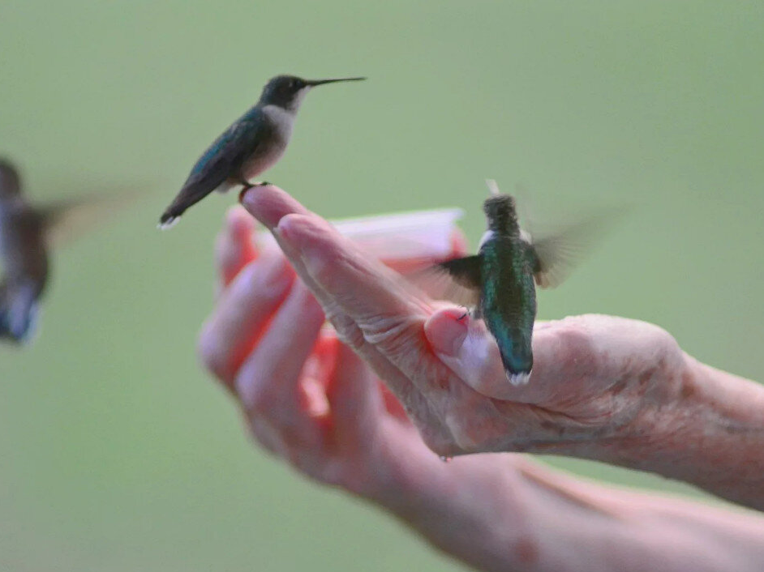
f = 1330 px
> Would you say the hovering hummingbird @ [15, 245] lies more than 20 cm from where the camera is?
yes
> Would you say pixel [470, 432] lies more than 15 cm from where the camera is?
yes
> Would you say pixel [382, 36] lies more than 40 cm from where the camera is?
yes
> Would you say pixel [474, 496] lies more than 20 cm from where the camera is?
yes
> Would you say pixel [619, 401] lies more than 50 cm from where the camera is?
no
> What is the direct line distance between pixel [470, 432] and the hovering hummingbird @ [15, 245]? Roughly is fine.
0.20 m
